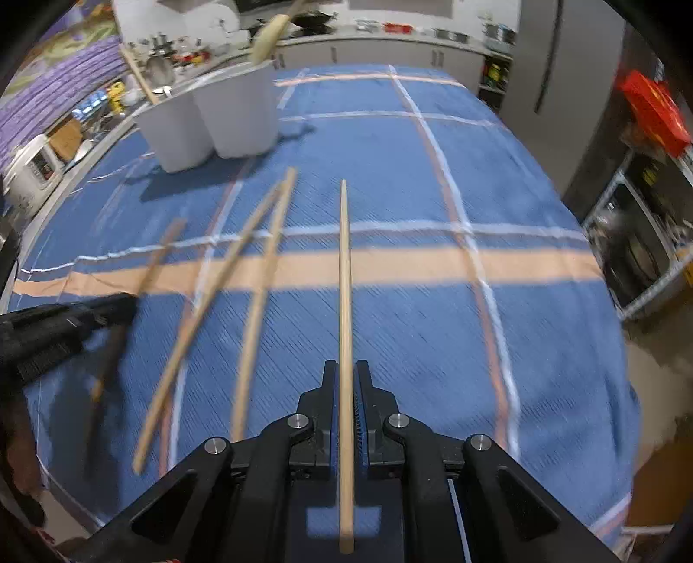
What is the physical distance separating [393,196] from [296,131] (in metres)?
0.155

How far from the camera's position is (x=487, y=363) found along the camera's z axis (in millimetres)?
123

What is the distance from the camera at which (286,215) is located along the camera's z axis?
18.2cm

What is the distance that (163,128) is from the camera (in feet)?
0.571

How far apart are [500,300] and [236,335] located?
15.5cm

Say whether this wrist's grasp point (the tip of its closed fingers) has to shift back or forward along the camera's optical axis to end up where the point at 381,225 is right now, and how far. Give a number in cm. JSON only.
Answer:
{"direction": "forward", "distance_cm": 4.2}

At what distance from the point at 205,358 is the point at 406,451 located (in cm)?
12.0

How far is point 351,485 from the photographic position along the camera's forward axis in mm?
96

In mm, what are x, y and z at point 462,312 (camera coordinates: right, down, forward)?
(67, 7, 138)

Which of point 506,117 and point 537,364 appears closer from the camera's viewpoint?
point 537,364

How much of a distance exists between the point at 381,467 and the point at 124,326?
196 mm

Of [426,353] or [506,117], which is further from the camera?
[506,117]

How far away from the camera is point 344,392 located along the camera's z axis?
4.53 inches

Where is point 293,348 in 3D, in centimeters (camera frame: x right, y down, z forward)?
(-2.6, 2.6, 13.6)

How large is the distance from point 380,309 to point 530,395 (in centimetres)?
9.9

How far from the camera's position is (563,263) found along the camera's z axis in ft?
0.483

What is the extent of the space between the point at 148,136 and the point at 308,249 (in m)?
0.220

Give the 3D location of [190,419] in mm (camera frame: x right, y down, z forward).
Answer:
(-84, 66, 119)

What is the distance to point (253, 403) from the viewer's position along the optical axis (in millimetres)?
123

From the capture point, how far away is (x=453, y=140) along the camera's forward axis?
8.91 inches

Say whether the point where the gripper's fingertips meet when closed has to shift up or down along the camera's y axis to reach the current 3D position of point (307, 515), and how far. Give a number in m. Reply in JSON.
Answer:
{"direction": "down", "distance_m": 0.066}

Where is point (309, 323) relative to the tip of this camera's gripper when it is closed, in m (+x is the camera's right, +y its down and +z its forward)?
(-0.019, -0.024, 0.013)

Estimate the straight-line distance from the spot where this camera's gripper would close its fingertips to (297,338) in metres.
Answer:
0.031

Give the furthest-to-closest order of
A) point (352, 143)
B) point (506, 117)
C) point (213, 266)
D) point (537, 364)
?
point (506, 117) > point (352, 143) > point (213, 266) > point (537, 364)

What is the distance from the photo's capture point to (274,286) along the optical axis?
15.4 cm

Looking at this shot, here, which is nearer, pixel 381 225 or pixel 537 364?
pixel 537 364

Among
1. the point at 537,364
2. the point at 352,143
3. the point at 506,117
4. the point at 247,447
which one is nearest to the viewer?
the point at 247,447
